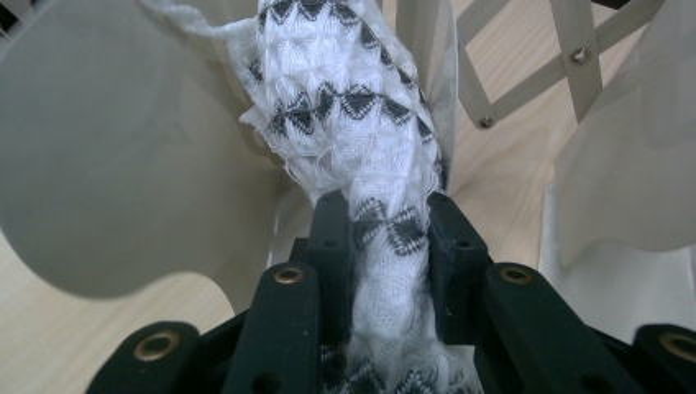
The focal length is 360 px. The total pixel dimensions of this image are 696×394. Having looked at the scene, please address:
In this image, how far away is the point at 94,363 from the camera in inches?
7.91

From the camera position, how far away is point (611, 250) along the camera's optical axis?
22.4cm

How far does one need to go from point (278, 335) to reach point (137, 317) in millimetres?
203

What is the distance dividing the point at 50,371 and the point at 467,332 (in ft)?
0.78

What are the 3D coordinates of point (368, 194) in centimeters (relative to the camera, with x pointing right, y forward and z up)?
(0.5, 8.9, 0.1)

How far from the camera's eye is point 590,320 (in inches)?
7.95

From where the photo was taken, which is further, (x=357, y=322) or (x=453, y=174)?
(x=453, y=174)

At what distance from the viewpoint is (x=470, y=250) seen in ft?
0.24

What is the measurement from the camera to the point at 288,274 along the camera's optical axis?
2.76 inches

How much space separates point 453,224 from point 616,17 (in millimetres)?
158

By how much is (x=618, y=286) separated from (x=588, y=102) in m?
0.11

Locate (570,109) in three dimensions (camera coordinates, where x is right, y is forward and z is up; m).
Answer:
(0.182, 0.290, 0.072)

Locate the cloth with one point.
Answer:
[343,107]

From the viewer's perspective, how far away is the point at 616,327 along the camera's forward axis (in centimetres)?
19.9

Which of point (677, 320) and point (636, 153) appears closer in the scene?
point (636, 153)

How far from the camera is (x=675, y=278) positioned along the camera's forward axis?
21.2 centimetres

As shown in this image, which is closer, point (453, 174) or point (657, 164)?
point (657, 164)

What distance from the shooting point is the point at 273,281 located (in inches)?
2.66
